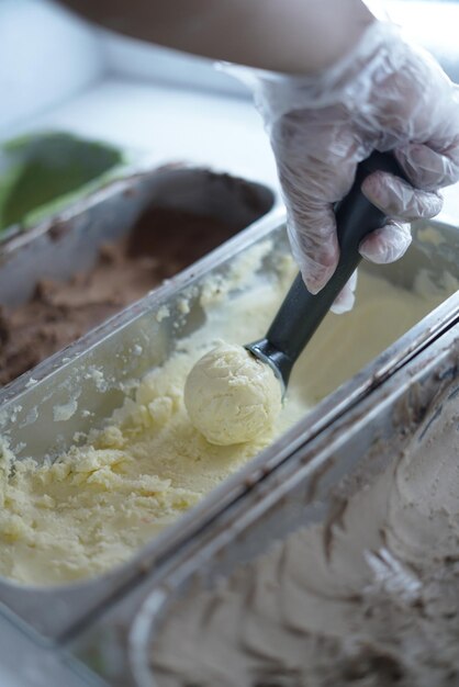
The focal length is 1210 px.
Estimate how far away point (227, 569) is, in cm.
50.9
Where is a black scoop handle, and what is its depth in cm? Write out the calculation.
Location: (317, 305)
Opposite edges: (273, 364), (392, 156)
Apparent size = sqrt((392 - 273)^2 + (364 - 156)^2) = 240 px
True size: about 12.2 cm
Distance = focal length * true size / apparent size = 1210 * 12.2 / 240 = 61.5 cm
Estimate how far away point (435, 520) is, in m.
0.577
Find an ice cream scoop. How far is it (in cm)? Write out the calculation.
Location: (301, 313)
Opposite edges: (206, 438), (398, 164)
Apparent size = sqrt((398 - 206)^2 + (438 - 164)^2) = 335 px
True size: about 17.0 cm
Distance = focal length * true size / apparent size = 1210 * 17.0 / 335 = 61.4 cm
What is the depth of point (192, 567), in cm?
49.8
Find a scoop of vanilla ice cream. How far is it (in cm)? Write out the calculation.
Location: (232, 395)
Opposite edges: (210, 351), (254, 437)
Apparent size = sqrt((254 - 210)^2 + (437 - 351)^2) = 97 px
True size: about 4.9 cm
Distance = focal length * true size / apparent size = 1210 * 4.9 / 97 = 61.1 cm
